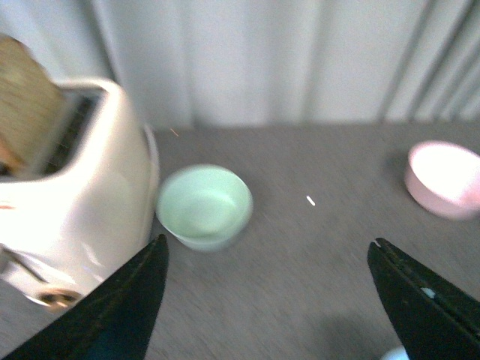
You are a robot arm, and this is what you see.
Do I correct left or right to get aligned with the cup near [205, 202]?
Options: left | right
=> left
Going 20 inches along the direction the fingers point: short of the bread slice near [31, 99] still?
Options: No | Yes
=> No
Estimate how far the bread slice near [31, 99] sits to the left or right of the gripper tips.
Options: left 7.8 inches | right 7.8 inches
=> left 7.8 inches
What is the remaining forward travel for the fingers to reach the cup near [205, 202]?
Options: 7.0 inches | 14.5 inches | 4.9 inches | 10.0 inches
=> 10.0 inches
